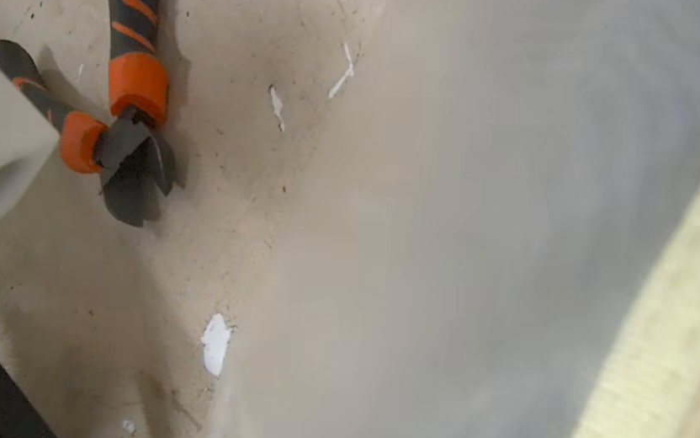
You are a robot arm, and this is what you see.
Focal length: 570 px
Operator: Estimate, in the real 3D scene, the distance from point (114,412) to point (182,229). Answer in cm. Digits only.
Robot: 6.2
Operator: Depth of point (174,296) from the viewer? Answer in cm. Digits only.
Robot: 18.3
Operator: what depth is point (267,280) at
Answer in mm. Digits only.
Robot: 163
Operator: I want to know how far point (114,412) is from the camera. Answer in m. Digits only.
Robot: 0.180
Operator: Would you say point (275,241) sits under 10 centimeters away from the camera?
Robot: No.
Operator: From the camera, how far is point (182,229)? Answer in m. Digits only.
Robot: 0.191
